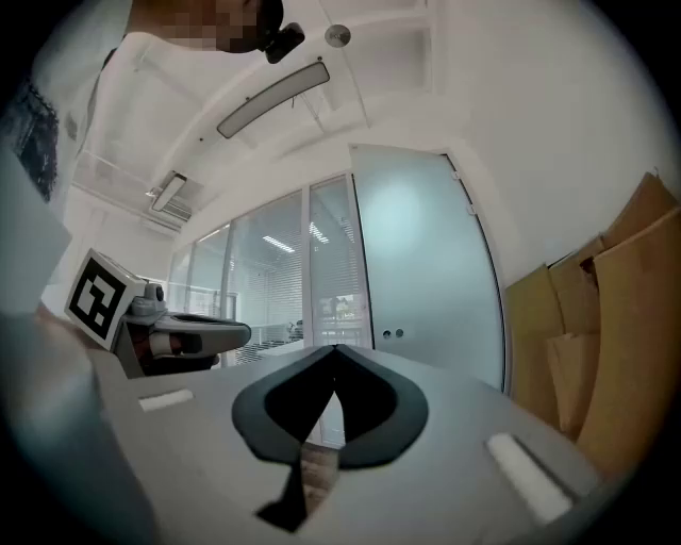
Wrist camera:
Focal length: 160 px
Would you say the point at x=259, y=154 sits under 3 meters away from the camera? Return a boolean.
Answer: true
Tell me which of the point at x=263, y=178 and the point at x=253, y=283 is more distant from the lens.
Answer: point at x=263, y=178
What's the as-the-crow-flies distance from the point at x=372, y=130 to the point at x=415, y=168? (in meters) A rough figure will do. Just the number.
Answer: 0.8
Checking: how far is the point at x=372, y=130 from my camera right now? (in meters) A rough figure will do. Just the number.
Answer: 1.3
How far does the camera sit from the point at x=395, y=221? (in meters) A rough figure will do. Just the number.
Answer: 0.9
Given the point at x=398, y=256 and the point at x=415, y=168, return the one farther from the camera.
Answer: point at x=415, y=168
